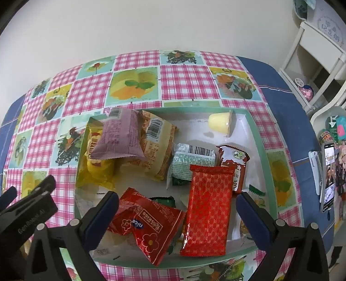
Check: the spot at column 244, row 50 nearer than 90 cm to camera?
yes
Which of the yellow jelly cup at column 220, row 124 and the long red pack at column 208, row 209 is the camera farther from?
the yellow jelly cup
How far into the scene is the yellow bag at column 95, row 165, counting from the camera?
~17 cm
